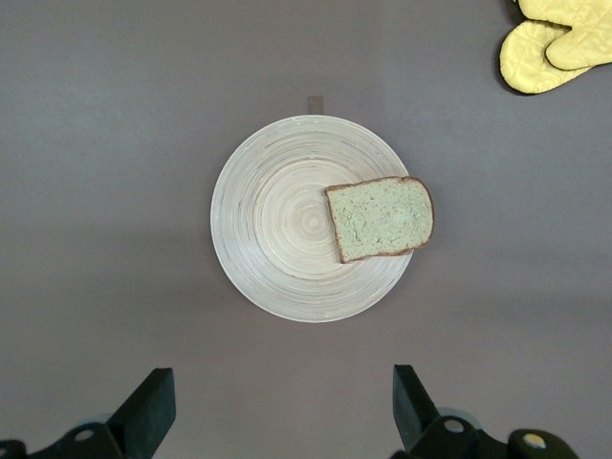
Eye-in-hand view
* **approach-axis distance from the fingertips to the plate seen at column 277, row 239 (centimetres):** 40.7
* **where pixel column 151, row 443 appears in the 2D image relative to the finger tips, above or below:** below
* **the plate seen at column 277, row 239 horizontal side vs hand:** left
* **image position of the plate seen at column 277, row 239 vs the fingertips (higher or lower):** higher
